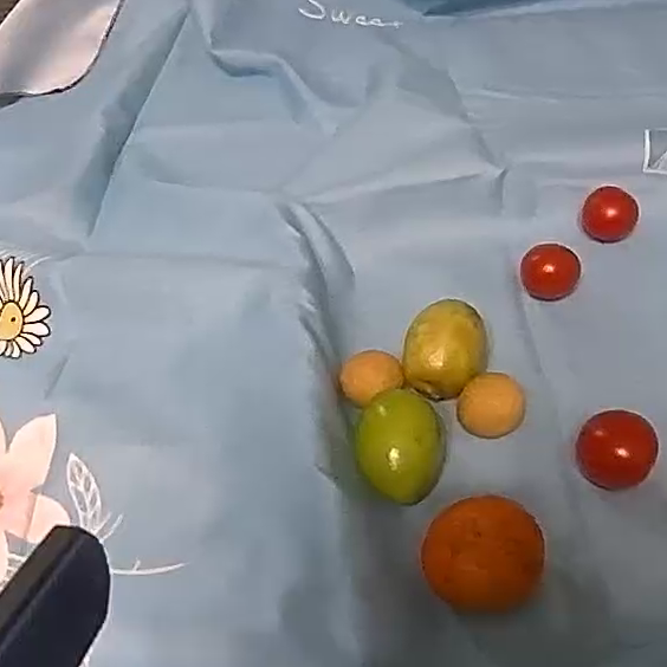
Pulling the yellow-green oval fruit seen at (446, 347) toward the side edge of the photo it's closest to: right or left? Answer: right
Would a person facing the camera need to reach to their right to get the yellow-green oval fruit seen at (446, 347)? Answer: no
